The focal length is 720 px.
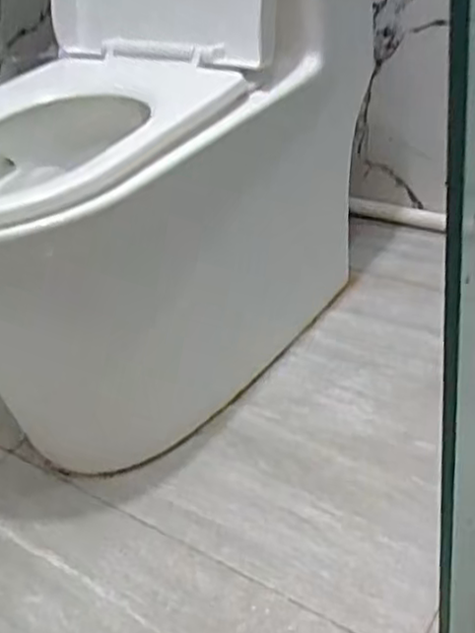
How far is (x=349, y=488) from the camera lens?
0.87m

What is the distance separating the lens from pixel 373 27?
3.842 feet

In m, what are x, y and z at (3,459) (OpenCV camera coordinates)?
(-0.316, 0.194, 1.002)

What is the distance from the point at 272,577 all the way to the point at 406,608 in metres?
0.15

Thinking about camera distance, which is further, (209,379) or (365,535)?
(209,379)

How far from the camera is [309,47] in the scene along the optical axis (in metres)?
1.19

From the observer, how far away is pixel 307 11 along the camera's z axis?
1.13m

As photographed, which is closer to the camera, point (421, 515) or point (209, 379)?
point (421, 515)

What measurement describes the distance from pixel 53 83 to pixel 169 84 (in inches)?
6.99

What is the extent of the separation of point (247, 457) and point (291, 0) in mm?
691

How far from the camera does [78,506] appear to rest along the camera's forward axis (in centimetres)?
90.8

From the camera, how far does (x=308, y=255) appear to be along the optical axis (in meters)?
1.16

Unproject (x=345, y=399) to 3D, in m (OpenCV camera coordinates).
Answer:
(0.152, 0.115, 0.990)

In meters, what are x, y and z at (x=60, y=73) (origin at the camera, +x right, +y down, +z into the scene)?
(-0.243, -0.337, 1.000)

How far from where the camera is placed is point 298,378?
1.04 m

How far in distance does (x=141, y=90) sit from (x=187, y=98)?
69 millimetres

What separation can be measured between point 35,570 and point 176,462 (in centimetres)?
20.7

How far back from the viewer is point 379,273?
1259mm

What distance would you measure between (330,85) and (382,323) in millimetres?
433

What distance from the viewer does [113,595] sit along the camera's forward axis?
0.80 meters
